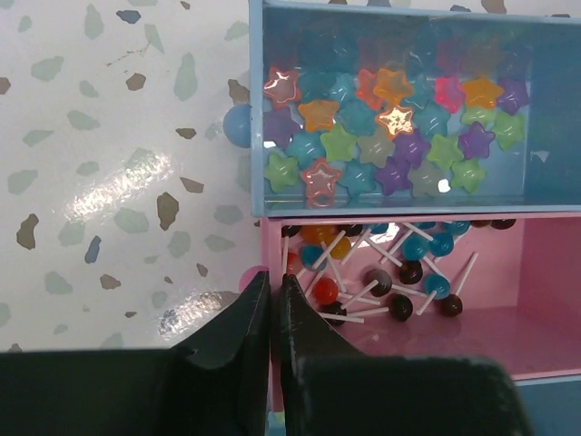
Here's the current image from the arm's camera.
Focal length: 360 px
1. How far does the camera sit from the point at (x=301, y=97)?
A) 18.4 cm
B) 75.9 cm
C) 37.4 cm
A)
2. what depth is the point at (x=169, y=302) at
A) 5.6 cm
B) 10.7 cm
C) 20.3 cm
C)
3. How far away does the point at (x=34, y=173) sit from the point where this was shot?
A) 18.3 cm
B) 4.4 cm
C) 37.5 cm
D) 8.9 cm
A)
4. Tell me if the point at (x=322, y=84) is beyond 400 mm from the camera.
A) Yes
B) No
B)
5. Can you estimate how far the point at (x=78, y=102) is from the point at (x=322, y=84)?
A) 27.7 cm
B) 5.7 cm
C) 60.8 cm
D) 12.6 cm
D)
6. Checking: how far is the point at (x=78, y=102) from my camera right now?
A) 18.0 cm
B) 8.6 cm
A)
